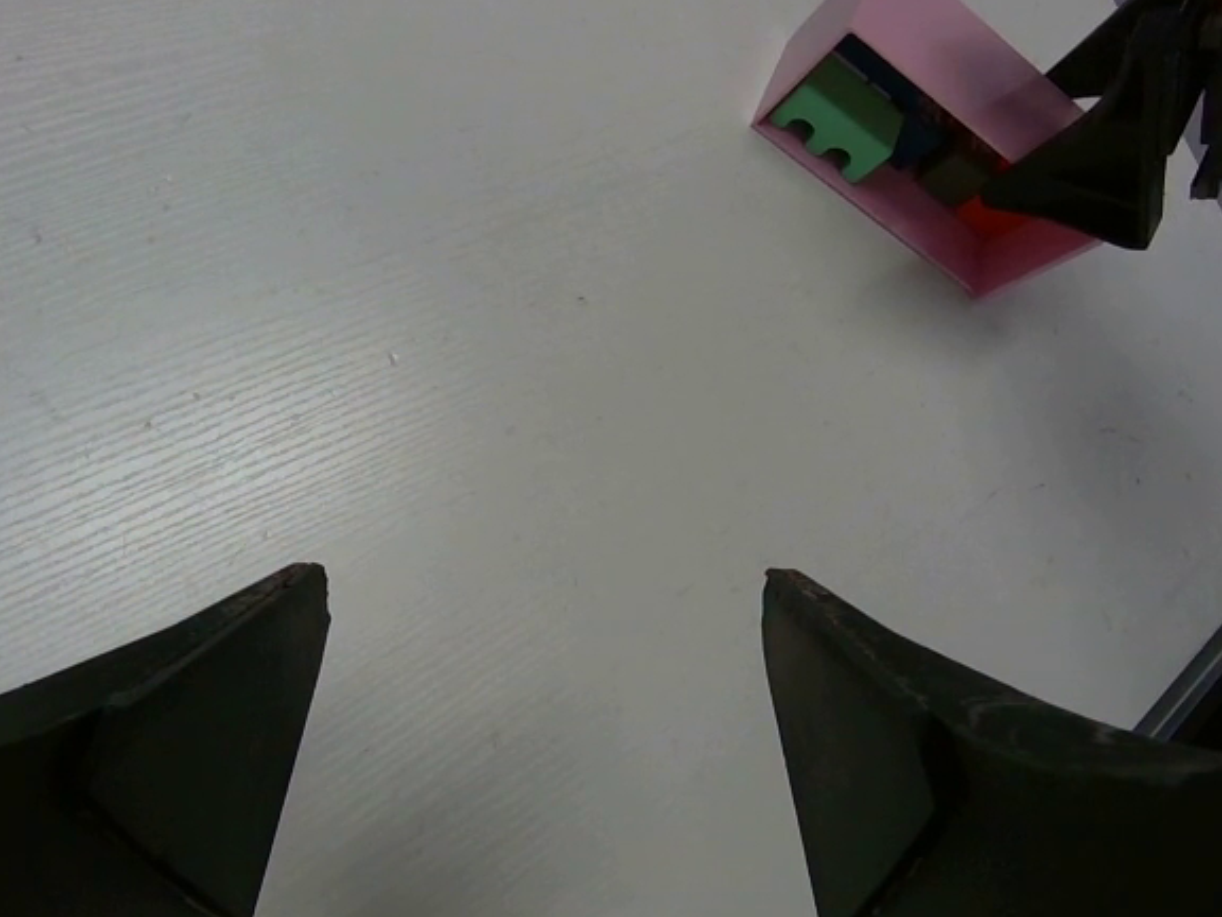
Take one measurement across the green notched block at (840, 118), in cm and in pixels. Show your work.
Actual size ≈ 5.7 cm
Edges: (800, 85), (887, 156)
Apparent size = √((887 − 800)² + (156 − 85)²) = 112 px
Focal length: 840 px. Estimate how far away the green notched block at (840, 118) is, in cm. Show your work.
Depth = focal length × actual size ÷ apparent size = 840 × 5.7 ÷ 112 = 42.8 cm
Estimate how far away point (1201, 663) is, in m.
0.495
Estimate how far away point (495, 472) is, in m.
0.335
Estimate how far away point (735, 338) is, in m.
0.396
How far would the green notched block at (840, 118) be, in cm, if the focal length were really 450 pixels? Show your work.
Depth = focal length × actual size ÷ apparent size = 450 × 5.7 ÷ 112 = 22.9 cm
